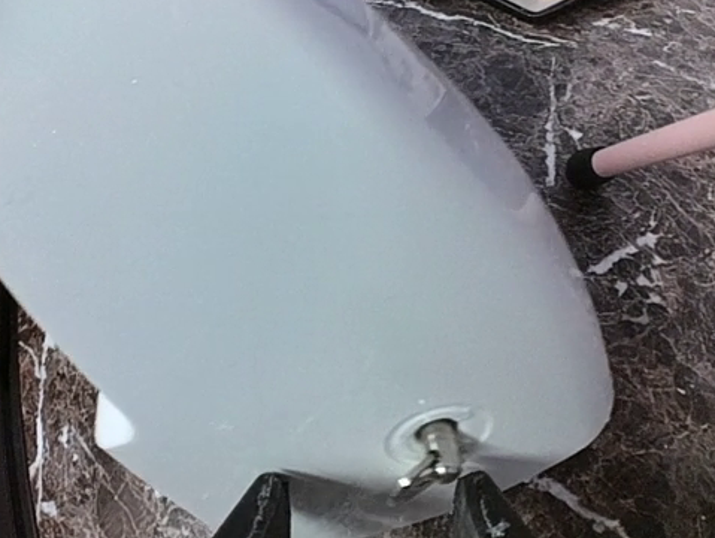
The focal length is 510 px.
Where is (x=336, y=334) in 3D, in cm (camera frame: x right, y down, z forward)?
(-0.3, 1.0, 7.7)

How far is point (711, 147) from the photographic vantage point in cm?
13.9

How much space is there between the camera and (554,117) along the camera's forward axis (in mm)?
267

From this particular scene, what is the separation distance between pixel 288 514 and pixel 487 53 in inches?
12.37

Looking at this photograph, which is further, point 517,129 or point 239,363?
point 517,129

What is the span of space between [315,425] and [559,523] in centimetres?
12.2

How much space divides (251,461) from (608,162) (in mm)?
186

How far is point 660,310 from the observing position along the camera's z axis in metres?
0.188

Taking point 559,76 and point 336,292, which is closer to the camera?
point 336,292

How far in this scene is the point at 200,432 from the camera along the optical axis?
0.087m

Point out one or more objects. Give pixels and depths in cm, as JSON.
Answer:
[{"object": "metal winding key", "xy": [433, 453], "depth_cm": 9.0}]

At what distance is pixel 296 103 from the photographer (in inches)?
2.35

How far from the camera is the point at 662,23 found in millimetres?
291

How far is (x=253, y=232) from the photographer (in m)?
0.068

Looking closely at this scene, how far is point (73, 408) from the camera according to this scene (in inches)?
9.75

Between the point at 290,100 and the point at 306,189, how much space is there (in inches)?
0.46

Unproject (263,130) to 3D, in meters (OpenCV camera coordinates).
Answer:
(-0.012, -0.017, 0.061)

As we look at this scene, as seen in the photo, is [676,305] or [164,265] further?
[676,305]
